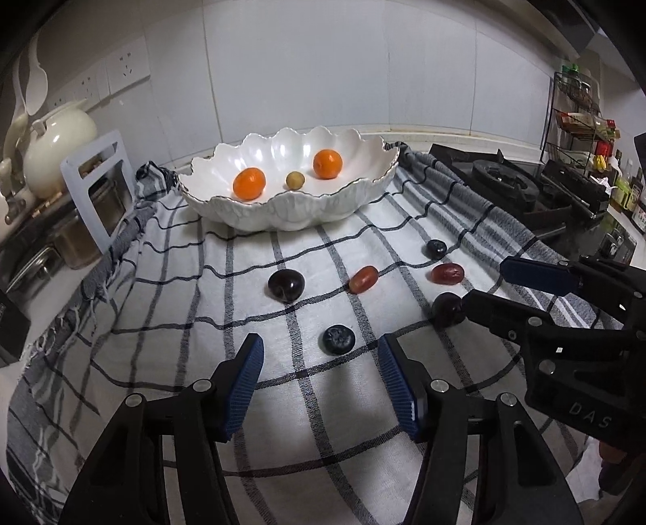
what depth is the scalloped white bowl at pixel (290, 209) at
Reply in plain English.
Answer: That's 20.7 cm.
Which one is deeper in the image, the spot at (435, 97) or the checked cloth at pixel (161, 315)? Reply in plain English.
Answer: The spot at (435, 97), by depth.
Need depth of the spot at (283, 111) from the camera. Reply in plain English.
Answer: I'd say 37.8 cm.
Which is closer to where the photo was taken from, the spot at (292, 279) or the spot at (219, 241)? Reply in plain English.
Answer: That would be the spot at (292, 279).
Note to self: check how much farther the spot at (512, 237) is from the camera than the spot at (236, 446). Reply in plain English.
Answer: It's 9.0 cm farther away.
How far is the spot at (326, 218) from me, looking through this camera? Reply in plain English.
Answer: Looks like 24.1 cm.
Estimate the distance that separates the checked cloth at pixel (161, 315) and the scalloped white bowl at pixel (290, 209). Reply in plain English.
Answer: Looks like 15.6 cm.
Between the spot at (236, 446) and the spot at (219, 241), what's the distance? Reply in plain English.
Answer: About 21.4 cm apart.
